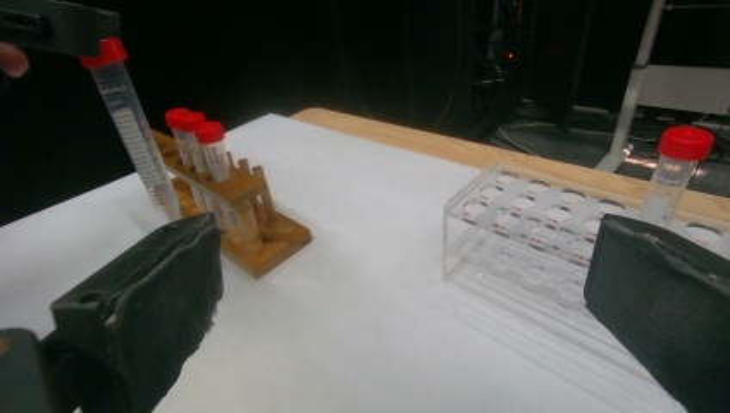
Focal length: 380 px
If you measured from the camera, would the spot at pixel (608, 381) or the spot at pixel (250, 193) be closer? the spot at pixel (608, 381)
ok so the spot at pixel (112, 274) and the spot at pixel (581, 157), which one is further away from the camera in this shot the spot at pixel (581, 157)
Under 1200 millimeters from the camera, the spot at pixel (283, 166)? yes
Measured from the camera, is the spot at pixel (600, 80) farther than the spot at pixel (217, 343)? yes
